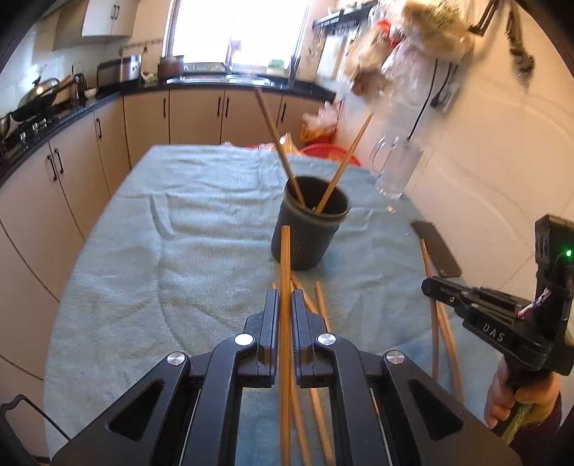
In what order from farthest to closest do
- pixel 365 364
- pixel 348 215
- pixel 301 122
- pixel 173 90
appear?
pixel 301 122 → pixel 173 90 → pixel 348 215 → pixel 365 364

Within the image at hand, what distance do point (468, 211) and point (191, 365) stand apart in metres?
0.665

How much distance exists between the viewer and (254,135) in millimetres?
1367

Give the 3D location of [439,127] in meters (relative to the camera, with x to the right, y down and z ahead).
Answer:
(0.490, -0.356, 0.507)

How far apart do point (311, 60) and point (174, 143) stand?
1.270m

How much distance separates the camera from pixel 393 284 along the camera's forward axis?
31.3 cm

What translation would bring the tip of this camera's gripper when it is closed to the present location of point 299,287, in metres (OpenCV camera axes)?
(0.017, 0.027, 0.144)

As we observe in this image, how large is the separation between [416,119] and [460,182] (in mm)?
282

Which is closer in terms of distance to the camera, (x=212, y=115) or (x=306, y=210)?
(x=306, y=210)

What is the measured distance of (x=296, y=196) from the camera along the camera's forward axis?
26.7cm

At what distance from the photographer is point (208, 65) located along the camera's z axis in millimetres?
1367

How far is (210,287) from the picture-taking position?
247 mm

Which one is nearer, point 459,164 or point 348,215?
point 348,215

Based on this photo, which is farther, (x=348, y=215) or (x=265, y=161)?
(x=265, y=161)

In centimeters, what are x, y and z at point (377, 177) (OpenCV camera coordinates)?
(27.2, -18.0, 59.1)

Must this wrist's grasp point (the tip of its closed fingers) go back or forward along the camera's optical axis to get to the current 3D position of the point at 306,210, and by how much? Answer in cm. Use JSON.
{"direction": "forward", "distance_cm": 9.5}

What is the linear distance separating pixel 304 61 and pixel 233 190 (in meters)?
1.704

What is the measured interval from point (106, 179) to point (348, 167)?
4.481 ft

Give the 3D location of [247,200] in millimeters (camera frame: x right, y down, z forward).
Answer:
(-66, -68, 379)

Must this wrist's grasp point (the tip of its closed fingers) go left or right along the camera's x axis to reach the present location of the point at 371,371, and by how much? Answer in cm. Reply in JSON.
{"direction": "right", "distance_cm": 3.2}

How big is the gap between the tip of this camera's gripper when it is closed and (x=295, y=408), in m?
0.137

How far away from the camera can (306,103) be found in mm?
1238

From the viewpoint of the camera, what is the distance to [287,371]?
10.6 cm

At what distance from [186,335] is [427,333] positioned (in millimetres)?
322

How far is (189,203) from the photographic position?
0.341 metres

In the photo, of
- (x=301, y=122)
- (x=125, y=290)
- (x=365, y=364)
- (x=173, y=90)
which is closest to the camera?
(x=365, y=364)

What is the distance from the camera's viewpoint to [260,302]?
250 mm
